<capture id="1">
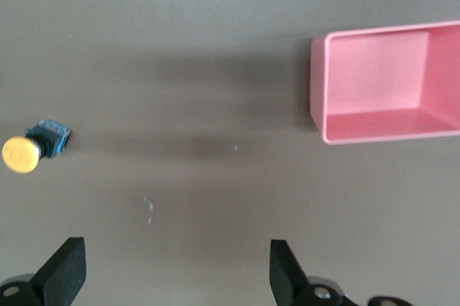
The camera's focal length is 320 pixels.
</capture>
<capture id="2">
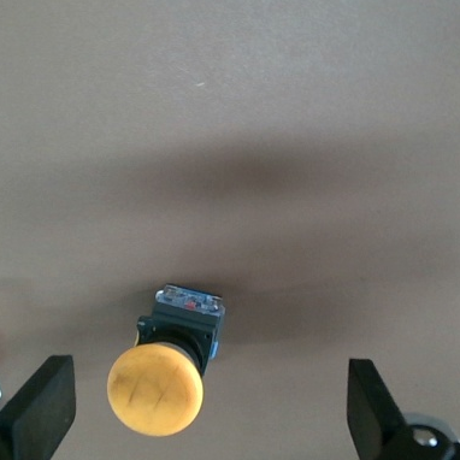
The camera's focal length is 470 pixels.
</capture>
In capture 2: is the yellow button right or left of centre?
left
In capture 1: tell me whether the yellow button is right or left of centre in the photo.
left
